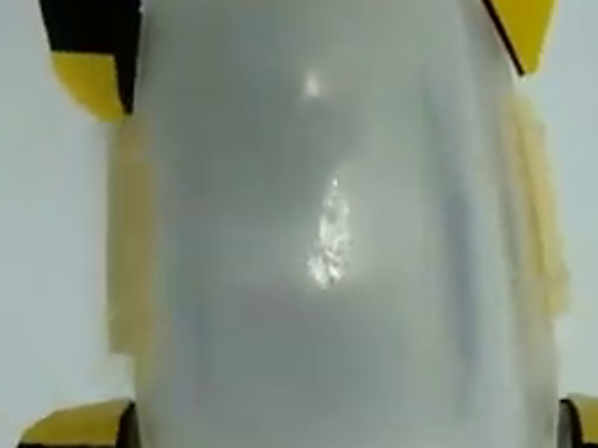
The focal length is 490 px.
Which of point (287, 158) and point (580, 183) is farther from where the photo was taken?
point (580, 183)

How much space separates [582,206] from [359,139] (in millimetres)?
108

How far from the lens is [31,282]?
0.612 feet

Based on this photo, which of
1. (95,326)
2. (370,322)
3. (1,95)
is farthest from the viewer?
(1,95)

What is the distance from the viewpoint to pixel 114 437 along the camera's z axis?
0.089 meters

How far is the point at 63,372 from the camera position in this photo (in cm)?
18.0

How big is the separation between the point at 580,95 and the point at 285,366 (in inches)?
7.00

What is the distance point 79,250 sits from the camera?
0.189m

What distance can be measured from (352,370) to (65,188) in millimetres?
138

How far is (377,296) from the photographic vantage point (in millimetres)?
156

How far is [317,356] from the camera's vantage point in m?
0.154

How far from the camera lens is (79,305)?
0.184 m

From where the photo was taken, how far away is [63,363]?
180 millimetres

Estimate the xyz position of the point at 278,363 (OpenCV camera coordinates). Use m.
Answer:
(-0.007, 0.045, 0.154)

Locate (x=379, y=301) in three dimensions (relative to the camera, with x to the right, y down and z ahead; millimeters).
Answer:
(26, 25, 156)

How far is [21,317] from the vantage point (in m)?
0.184

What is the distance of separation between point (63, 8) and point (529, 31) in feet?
0.392

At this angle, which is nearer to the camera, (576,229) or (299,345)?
(299,345)

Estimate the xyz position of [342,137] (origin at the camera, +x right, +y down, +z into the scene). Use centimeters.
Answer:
(1.5, -2.9, 16.3)

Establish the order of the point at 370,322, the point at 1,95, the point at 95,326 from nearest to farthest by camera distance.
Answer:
the point at 370,322 < the point at 95,326 < the point at 1,95

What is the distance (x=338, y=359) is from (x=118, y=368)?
3.49 inches

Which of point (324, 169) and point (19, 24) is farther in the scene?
point (19, 24)

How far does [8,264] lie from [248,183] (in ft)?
0.390
